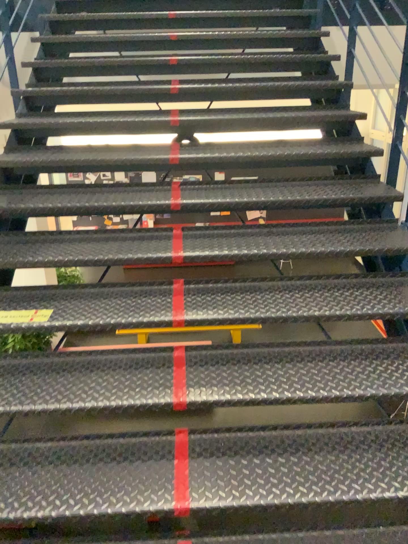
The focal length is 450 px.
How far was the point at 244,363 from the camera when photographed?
1.83 meters

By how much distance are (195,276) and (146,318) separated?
0.39 meters

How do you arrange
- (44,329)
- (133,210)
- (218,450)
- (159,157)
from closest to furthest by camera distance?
(218,450)
(44,329)
(133,210)
(159,157)

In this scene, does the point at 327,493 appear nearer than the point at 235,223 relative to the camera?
Yes

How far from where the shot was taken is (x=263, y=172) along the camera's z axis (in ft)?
8.32

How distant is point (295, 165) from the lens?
2.57m

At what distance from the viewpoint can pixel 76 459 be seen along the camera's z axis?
5.25 feet

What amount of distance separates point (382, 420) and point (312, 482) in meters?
0.41

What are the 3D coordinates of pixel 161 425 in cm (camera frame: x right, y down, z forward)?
(-16, 59, 169)

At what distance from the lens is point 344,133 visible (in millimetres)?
2746

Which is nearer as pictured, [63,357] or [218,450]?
[218,450]

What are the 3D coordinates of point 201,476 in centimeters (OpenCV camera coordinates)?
(0, 70, 151)

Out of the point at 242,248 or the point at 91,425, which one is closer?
the point at 91,425

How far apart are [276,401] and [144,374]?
0.51 m

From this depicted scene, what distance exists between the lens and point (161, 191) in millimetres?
2391

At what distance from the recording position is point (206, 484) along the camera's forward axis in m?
1.48

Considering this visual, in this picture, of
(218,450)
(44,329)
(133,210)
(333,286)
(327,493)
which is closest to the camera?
(327,493)

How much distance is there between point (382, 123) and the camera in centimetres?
259

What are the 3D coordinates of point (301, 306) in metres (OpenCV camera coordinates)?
(0.41, 0.17, 1.89)

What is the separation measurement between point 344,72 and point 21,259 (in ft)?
7.94

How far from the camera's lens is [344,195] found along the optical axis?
2.38m

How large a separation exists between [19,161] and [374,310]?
1971 mm

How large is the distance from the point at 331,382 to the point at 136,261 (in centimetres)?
103
